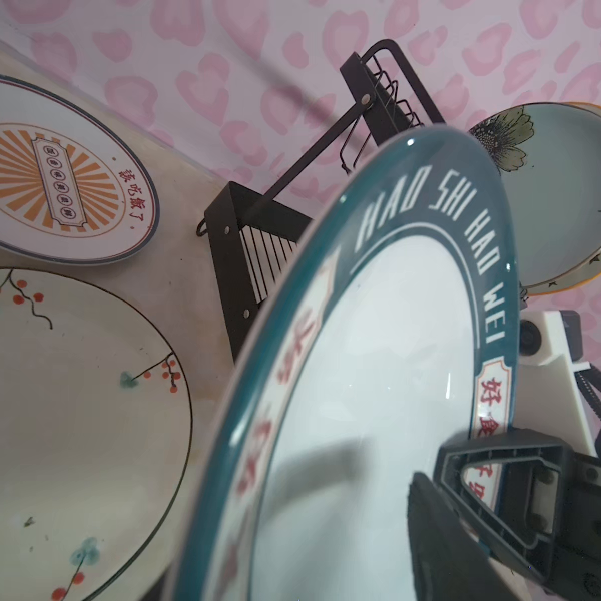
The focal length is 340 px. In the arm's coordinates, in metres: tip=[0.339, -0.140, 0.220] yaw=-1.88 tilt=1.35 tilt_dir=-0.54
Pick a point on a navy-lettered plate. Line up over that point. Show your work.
Navy-lettered plate: pixel (378, 355)
Where the gripper would land: (70, 581)
Offset right in the image ≈ 0.001 m
Offset up in the image ≈ 0.033 m
Image right, in the arm's axes = (cos(yaw), sin(yaw)) = (cos(-1.88), sin(-1.88)) = (-0.304, -0.953)
Image up, in the arm's axes = (-sin(yaw), cos(yaw)) = (0.953, -0.304)
Move = offset right × image right + offset up × image up = 0.001 × (-0.304, -0.953) + 0.033 × (0.953, -0.304) = (0.031, -0.011) m
New position = tip + move = (0.339, -0.140) + (0.031, -0.011) = (0.370, -0.151) m
Length of the move = √(0.031² + (-0.011)²) = 0.033 m
Lined up already (within 0.02 m)? 0.033 ≥ 0.02, so no
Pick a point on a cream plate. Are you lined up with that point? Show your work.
Cream plate: pixel (5, 157)
Where the gripper would land: (70, 581)
Offset right in the image ≈ -0.169 m
Offset up in the image ≈ 0.246 m
Image right, in the arm's axes = (cos(yaw), sin(yaw)) = (cos(-1.88), sin(-1.88)) = (-0.304, -0.953)
Image up, in the arm's axes = (-sin(yaw), cos(yaw)) = (0.953, -0.304)
Move = offset right × image right + offset up × image up = -0.169 × (-0.304, -0.953) + 0.246 × (0.953, -0.304) = (0.286, 0.086) m
New position = tip + move = (0.339, -0.140) + (0.286, 0.086) = (0.625, -0.054) m
Length of the move = √(0.286² + 0.086²) = 0.299 m
Lined up (within 0.02 m)? 0.299 ≥ 0.02, so no
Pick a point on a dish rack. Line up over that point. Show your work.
Dish rack: pixel (238, 209)
Where the gripper would land: (70, 581)
Offset right in the image ≈ 0.006 m
Offset up in the image ≈ 0.312 m
Image right, in the arm's axes = (cos(yaw), sin(yaw)) = (cos(-1.88), sin(-1.88)) = (-0.304, -0.953)
Image up, in the arm's axes = (-sin(yaw), cos(yaw)) = (0.953, -0.304)
Move = offset right × image right + offset up × image up = 0.006 × (-0.304, -0.953) + 0.312 × (0.953, -0.304) = (0.296, -0.101) m
New position = tip + move = (0.339, -0.140) + (0.296, -0.101) = (0.635, -0.241) m
Length of the move = √(0.296² + (-0.101)²) = 0.313 m
Lined up already (within 0.02 m)? 0.313 ≥ 0.02, so no
